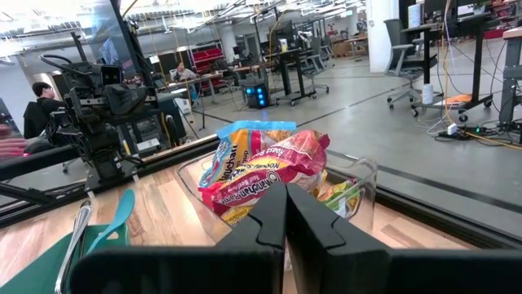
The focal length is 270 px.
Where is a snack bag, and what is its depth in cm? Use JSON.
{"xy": [290, 162], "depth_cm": 25.7}
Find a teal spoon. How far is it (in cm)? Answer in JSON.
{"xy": [126, 205], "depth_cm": 37.9}
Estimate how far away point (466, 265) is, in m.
0.034
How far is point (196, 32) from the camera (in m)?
4.688
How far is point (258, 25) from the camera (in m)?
5.028
